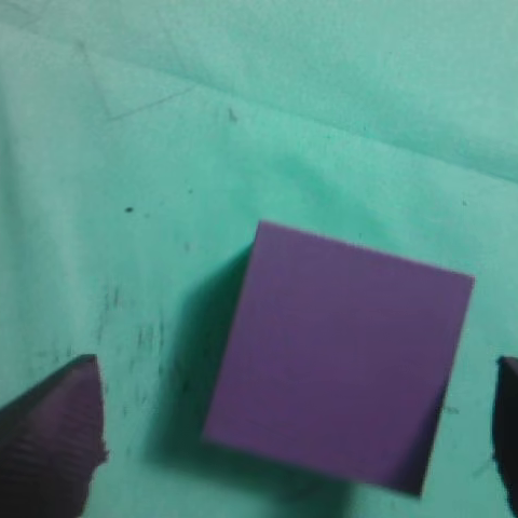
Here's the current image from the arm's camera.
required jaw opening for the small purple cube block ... 57mm.
